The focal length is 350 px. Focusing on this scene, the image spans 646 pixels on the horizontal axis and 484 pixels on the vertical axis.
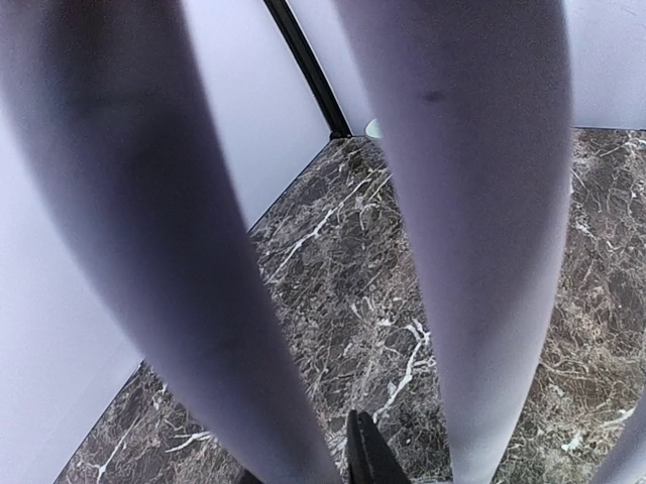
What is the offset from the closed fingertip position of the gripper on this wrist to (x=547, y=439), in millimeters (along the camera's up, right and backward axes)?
(-92, 172, -97)

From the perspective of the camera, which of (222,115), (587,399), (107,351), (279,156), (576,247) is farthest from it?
(279,156)

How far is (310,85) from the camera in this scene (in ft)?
2.374

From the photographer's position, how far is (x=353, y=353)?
1.097 feet

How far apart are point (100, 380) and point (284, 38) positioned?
744mm

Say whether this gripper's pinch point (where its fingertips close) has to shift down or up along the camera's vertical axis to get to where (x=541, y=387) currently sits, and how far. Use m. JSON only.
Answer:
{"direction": "down", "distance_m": 0.062}

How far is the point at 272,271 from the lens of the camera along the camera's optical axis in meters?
0.493

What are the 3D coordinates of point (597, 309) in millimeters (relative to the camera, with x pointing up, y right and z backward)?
(-59, 254, -236)

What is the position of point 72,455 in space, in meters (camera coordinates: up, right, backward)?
(-0.344, -0.394, -0.392)

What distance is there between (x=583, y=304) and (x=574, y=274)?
0.035 meters

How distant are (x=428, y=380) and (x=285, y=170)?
51.8 centimetres

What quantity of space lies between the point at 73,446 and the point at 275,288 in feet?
1.425

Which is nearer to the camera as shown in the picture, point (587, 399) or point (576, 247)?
point (587, 399)

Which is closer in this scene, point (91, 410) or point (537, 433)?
point (537, 433)

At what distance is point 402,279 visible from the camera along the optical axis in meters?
0.375

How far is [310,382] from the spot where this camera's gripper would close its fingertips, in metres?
0.255

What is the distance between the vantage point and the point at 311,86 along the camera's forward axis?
725 mm

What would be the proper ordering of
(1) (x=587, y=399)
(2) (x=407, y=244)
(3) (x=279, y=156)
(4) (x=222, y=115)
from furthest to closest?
(3) (x=279, y=156)
(4) (x=222, y=115)
(2) (x=407, y=244)
(1) (x=587, y=399)

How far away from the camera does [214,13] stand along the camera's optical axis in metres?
0.533

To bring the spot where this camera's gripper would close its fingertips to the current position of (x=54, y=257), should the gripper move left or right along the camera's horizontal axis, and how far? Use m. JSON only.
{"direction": "left", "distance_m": 0.370}

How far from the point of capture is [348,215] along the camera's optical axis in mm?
509

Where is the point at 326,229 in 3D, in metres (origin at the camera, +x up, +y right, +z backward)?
(0.021, 0.017, -0.509)

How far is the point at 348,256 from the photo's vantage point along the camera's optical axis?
1.457 ft

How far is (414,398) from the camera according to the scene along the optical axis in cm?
27.1

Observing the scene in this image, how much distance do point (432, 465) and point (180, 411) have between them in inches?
11.76

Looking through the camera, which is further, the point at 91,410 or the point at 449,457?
the point at 91,410

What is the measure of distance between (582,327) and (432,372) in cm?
14.4
